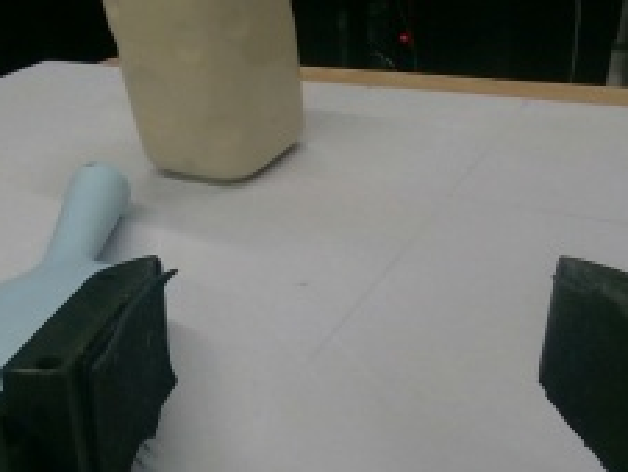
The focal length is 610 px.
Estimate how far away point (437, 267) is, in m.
0.251
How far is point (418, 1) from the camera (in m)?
1.761
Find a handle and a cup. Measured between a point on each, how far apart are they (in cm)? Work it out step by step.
Handle: pixel (98, 192), depth ≈ 28.5 cm
Cup: pixel (198, 6), depth ≈ 28.1 cm
Difference in the image plane ≈ 9.9 cm
Depth difference = 28.5 - 28.1 = 0.4 cm
Total distance = √(difference in the image plane² + depth difference²) = √(9.9² + 0.4²) = 9.9 cm
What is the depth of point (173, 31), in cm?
29.1
